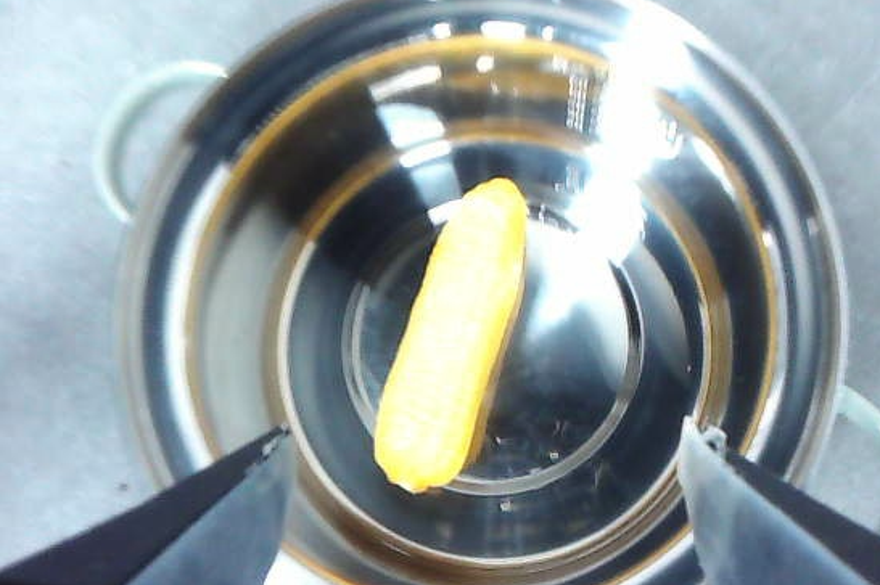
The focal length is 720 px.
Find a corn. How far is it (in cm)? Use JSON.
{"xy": [435, 397], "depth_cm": 26.7}
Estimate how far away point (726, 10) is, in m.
0.385
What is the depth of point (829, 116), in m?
0.371
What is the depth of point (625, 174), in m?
0.301
